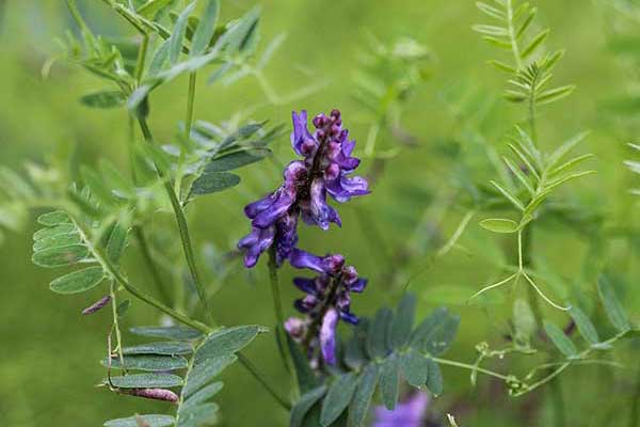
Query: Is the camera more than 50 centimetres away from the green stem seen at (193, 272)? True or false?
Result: False
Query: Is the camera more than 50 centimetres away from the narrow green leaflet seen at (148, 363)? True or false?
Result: False
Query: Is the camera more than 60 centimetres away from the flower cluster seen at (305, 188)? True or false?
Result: False
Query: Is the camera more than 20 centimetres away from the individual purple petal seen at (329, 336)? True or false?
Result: True
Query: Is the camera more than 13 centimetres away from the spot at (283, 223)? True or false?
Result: True
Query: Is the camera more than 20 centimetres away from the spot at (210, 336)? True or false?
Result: True
